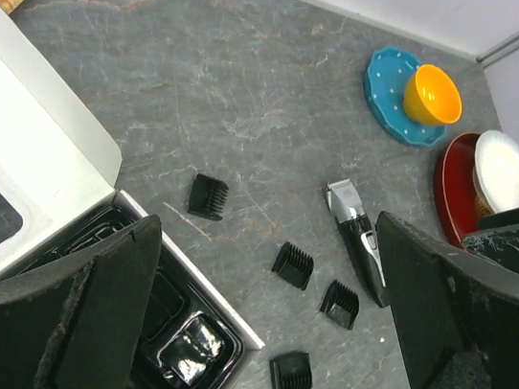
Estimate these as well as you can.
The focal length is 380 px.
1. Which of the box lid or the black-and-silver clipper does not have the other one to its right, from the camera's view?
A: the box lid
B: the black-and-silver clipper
B
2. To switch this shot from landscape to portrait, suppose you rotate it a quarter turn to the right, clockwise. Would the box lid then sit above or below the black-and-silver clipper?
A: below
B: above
B
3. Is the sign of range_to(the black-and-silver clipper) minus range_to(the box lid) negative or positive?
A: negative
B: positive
B
